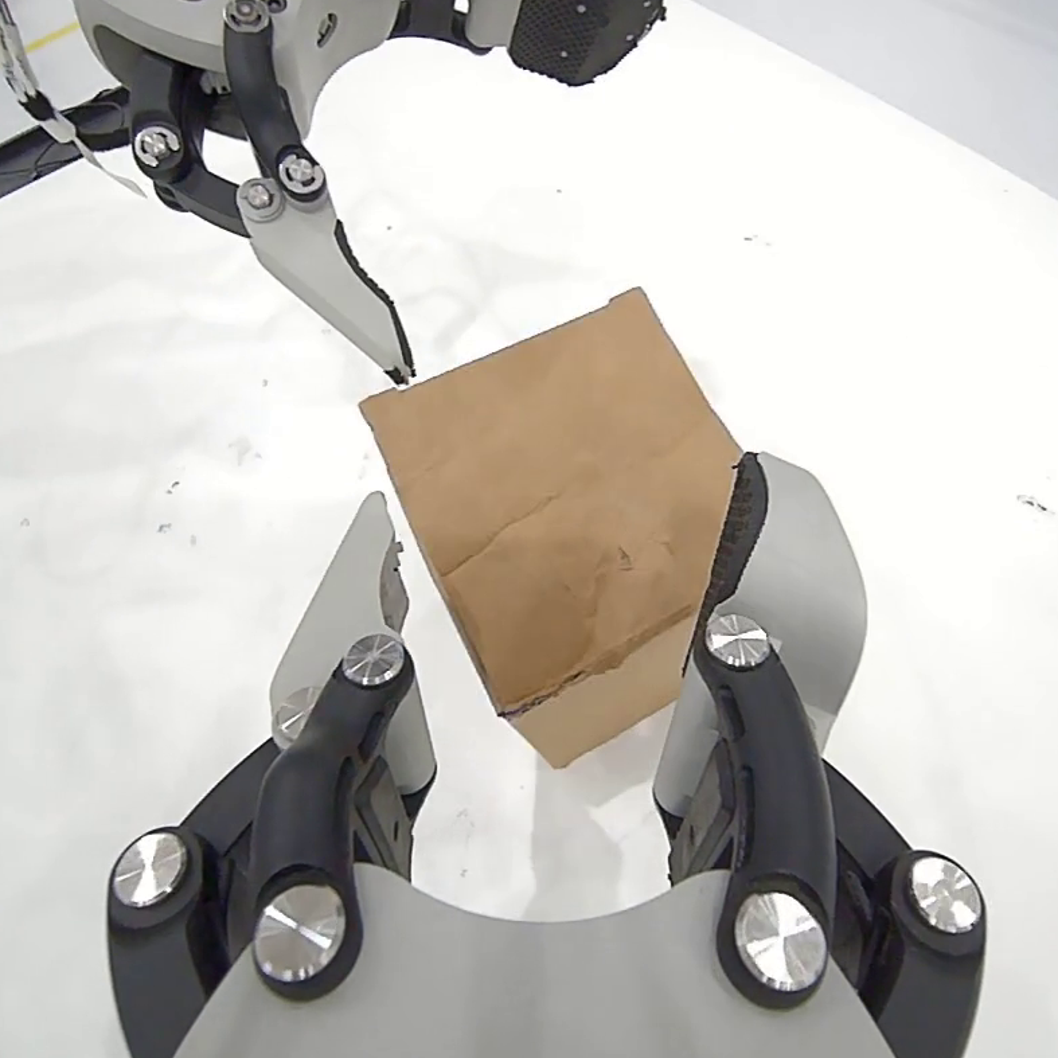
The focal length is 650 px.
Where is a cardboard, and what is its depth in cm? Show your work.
Pixel: (559, 475)
Edges: (442, 593), (739, 453)
Span in pixels = sqrt((739 - 442)^2 + (593 - 453)^2) = 328 px
True span ≈ 7.5 cm
Distance = focal length * true span / span in pixels = 650 * 7.5 / 328 = 14.9 cm
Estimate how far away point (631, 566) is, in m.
0.144
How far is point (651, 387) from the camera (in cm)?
15.6
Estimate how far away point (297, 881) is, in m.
0.062
